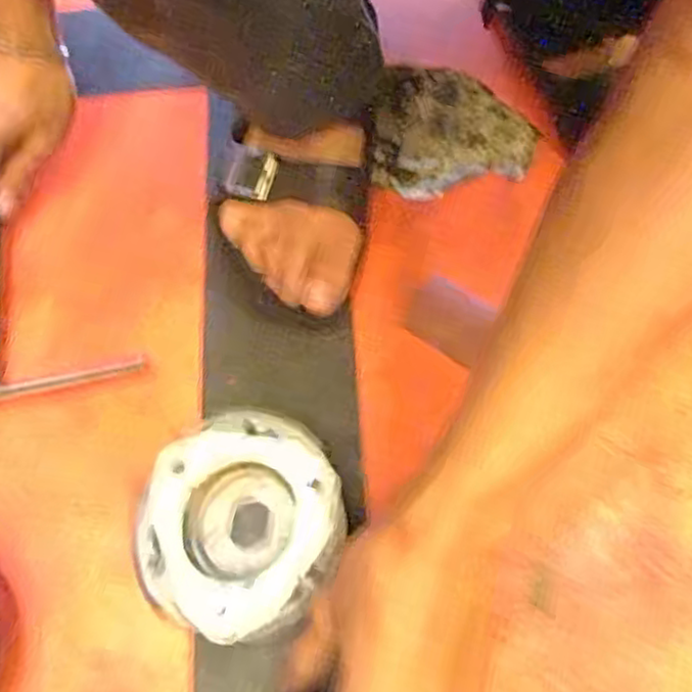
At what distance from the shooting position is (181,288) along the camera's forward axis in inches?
19.62

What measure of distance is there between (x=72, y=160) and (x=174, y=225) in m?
0.095

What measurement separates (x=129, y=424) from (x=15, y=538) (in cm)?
8.8

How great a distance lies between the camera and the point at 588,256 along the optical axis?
26.6 centimetres

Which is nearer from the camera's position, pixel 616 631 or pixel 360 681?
pixel 360 681

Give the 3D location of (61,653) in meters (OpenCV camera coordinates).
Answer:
(-0.158, 0.168, 0.434)

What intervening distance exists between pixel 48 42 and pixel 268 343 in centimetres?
25.1

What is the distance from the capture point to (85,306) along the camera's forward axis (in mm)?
499

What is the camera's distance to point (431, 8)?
2.064 feet

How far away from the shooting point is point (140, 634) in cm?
44.0

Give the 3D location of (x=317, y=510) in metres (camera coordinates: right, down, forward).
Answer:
(-0.015, 0.089, 0.414)

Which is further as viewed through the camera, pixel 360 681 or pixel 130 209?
pixel 130 209

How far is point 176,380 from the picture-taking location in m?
0.477

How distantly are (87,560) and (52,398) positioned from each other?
10.3 centimetres

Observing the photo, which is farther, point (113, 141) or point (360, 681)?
point (113, 141)

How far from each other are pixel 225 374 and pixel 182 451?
63 mm

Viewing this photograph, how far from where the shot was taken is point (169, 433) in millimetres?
468

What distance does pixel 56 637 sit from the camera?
436 mm

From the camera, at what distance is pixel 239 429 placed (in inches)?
17.04

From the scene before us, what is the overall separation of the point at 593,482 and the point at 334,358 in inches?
6.98

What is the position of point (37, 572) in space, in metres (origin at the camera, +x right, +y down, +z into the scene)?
(-0.179, 0.128, 0.445)

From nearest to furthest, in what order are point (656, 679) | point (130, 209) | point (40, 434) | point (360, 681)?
point (360, 681) → point (656, 679) → point (40, 434) → point (130, 209)

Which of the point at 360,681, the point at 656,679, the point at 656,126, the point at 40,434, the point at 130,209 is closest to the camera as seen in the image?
the point at 656,126
